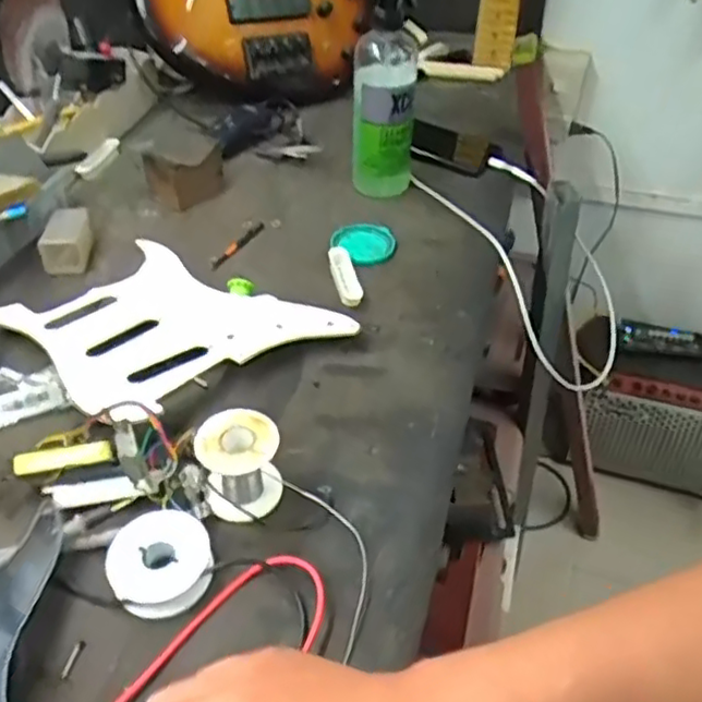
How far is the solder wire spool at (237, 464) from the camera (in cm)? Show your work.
Edge pixels: (238, 407), (237, 523)
Real size ≈ 7.8 cm
Apparent size = √((238 - 237)² + (523 - 407)²) = 116 px
Focal length ≈ 710 px
Distance = focal length · real size / apparent size = 710 · 7.8 / 116 = 47.7 cm
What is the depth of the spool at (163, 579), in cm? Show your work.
Edge pixels: (159, 510), (159, 619)
Real size ≈ 6.9 cm
Apparent size = 619 - 510 = 109 px
Distance = focal length · real size / apparent size = 710 · 6.9 / 109 = 44.9 cm
